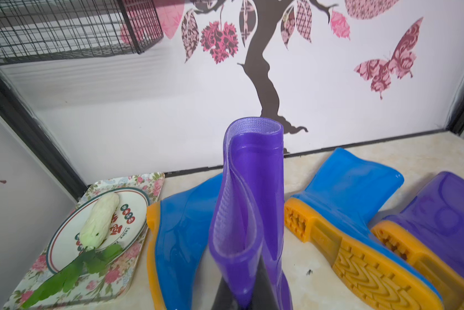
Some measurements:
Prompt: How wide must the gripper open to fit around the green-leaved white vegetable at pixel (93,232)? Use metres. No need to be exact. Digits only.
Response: 0.04

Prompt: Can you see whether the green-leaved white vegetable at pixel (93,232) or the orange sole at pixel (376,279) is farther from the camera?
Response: green-leaved white vegetable

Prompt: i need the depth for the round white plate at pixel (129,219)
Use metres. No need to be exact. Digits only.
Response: 0.43

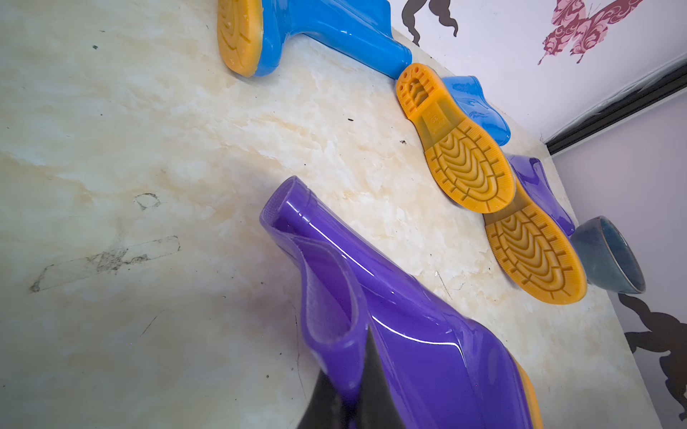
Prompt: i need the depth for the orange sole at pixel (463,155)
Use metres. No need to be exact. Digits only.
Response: 0.32

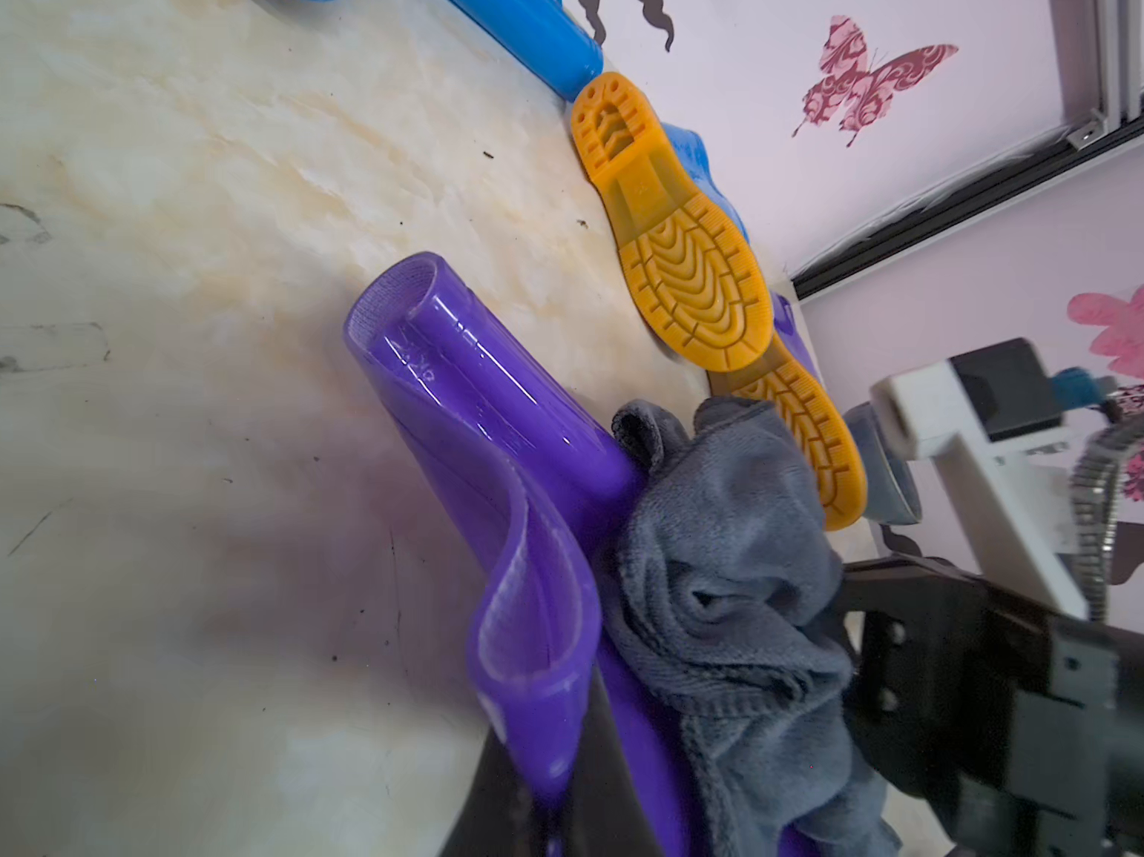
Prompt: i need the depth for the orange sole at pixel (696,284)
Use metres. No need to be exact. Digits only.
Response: 0.36

